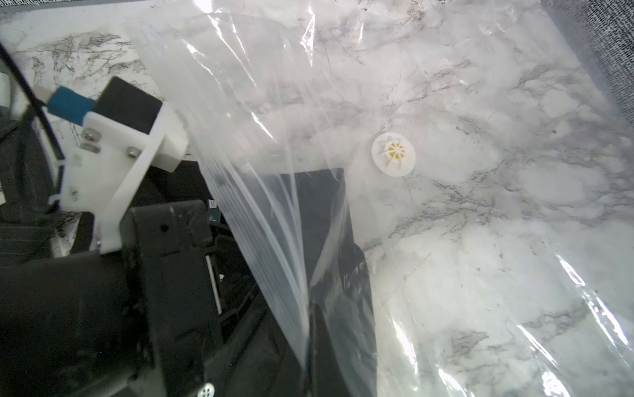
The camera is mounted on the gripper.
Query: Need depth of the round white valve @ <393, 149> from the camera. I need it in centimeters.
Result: 28.2 cm
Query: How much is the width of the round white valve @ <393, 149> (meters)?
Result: 0.056 m
